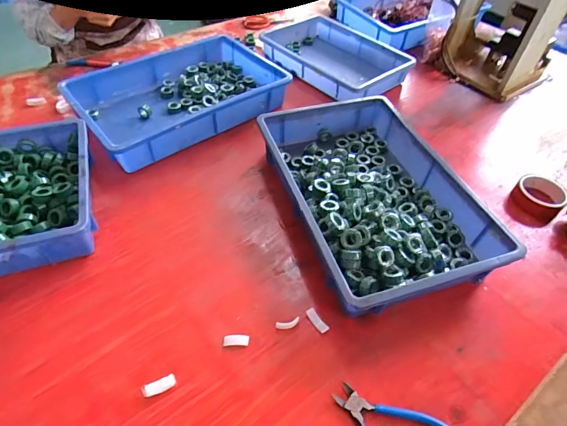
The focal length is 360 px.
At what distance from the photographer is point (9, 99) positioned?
0.847 meters

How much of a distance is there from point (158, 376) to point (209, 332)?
84 mm

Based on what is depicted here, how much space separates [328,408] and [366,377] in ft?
0.230

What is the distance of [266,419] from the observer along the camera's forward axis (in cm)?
43.1

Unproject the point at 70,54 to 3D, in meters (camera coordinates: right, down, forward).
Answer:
(-0.694, -0.516, 1.168)

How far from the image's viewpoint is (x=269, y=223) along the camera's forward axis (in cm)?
62.8

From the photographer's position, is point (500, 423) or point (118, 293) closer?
point (500, 423)

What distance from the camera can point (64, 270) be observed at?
1.833 feet

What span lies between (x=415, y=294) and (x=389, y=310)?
0.069m

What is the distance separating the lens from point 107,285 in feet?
1.800

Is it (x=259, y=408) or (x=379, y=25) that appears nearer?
(x=259, y=408)

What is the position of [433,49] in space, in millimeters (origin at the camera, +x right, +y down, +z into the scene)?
(430, -468, 1021)

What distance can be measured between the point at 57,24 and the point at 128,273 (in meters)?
0.888

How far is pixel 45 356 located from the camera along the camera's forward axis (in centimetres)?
47.3

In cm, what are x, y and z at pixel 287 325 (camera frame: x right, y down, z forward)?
(0.6, 15.9, 50.6)

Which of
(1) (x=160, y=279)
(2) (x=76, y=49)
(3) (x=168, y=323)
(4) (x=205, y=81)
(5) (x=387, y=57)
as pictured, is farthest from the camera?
(2) (x=76, y=49)

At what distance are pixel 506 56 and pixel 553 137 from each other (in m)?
0.315

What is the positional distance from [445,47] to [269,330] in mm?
912

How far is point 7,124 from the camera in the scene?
2.583 feet

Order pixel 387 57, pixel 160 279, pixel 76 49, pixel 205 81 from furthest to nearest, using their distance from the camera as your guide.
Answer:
pixel 76 49
pixel 387 57
pixel 205 81
pixel 160 279

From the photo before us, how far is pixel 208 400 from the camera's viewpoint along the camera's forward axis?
17.48 inches

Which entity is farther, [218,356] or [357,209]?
[357,209]

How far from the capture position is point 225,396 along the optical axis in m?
0.447
